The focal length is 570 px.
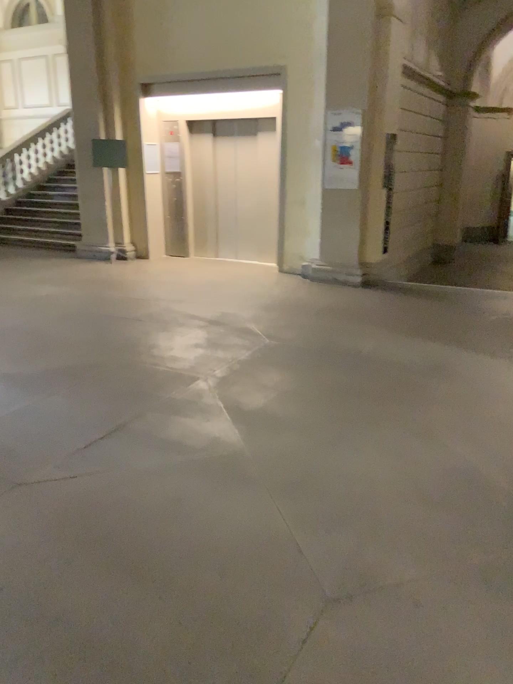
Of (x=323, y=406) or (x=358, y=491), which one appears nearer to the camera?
(x=358, y=491)

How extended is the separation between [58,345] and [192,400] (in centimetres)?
163

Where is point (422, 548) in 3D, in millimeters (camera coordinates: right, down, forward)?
(676, 865, 2311)

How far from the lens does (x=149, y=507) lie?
2566 millimetres

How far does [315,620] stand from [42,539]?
3.78 ft

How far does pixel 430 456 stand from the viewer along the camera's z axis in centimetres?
303

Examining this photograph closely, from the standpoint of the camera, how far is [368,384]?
3.98 metres

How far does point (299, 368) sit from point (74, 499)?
2.08m

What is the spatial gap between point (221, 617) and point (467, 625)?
83 cm

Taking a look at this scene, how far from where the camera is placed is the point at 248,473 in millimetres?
2871

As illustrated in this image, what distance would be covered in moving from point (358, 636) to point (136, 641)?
73 cm

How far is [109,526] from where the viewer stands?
2428 mm

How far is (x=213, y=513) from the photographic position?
2535 millimetres

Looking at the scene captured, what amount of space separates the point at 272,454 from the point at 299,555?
830 mm

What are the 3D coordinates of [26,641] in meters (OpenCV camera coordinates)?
(-0.74, 1.00, 1.85)

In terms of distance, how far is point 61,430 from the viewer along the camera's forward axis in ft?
10.8

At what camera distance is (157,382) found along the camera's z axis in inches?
159

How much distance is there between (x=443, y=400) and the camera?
3725 millimetres

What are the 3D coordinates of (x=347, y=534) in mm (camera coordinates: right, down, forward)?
(387, 840, 2396)
